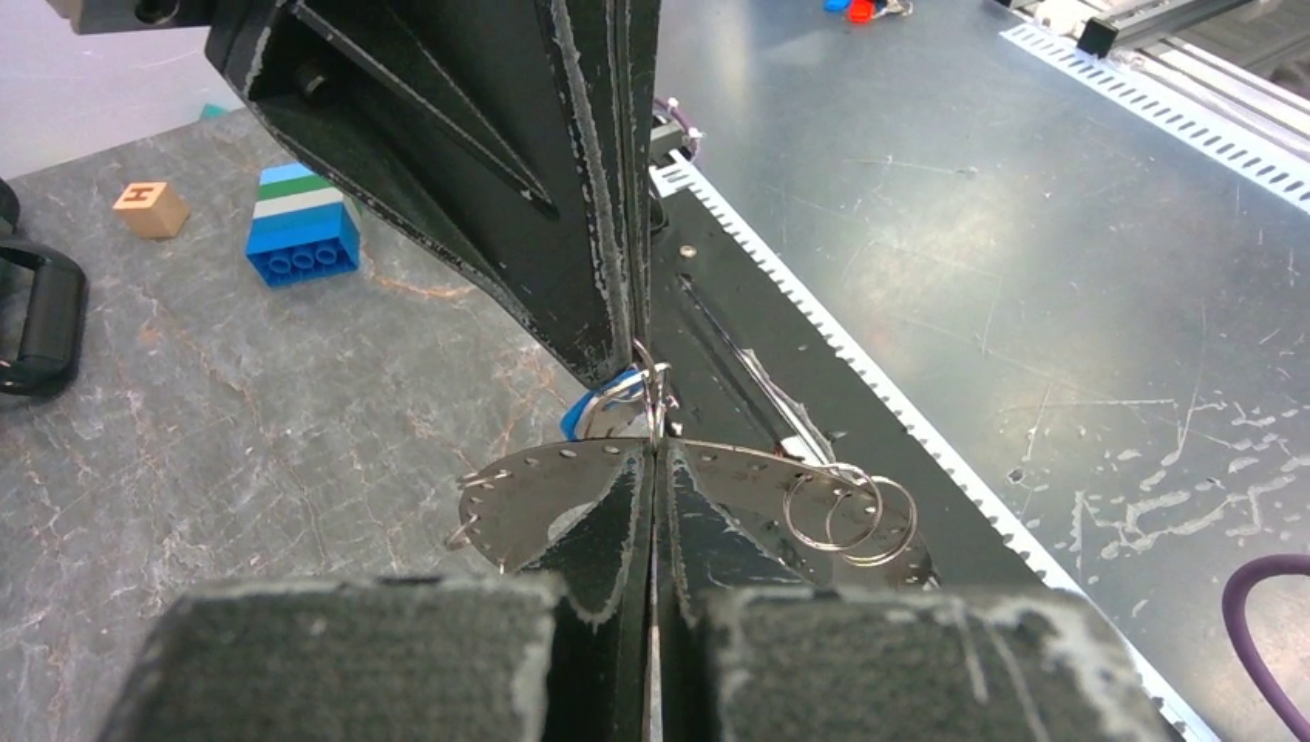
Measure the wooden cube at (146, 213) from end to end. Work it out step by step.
Actual span ≈ 4.1 cm
Endpoints: (131, 228), (173, 191)
Span in the image = √((173 − 131)² + (228 − 191)²) = 56 px
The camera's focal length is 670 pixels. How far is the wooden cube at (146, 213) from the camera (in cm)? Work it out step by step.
Distance from the camera = focal length × actual span / span in the image = 670 × 4.1 / 56 = 49.1 cm
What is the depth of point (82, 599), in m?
0.346
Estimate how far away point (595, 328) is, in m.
0.124
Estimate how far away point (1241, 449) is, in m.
0.358
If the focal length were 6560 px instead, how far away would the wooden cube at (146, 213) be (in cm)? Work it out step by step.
Distance from the camera = focal length × actual span / span in the image = 6560 × 4.1 / 56 = 480.3 cm
